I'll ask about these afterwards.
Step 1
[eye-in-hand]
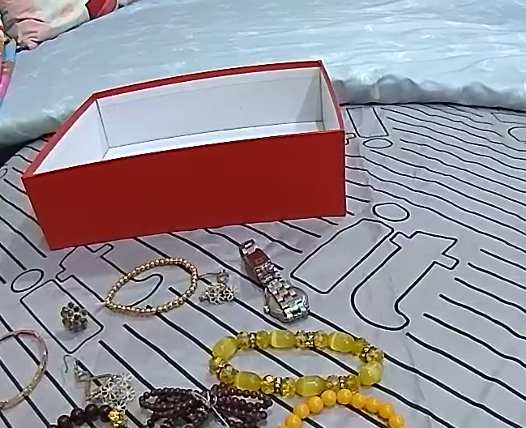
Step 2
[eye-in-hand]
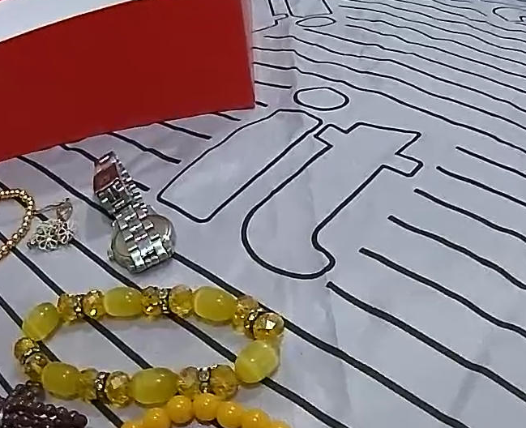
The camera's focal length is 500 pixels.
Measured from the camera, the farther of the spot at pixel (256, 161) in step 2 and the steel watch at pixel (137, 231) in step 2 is the spot at pixel (256, 161) in step 2.
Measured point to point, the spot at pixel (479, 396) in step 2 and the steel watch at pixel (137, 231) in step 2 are 12.6 cm apart.
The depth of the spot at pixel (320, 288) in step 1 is 29.3 cm.
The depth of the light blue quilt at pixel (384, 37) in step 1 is 65.4 cm.
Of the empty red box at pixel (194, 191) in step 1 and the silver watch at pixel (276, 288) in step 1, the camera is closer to the silver watch.
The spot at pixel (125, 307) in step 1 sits 29.6 cm from the camera.
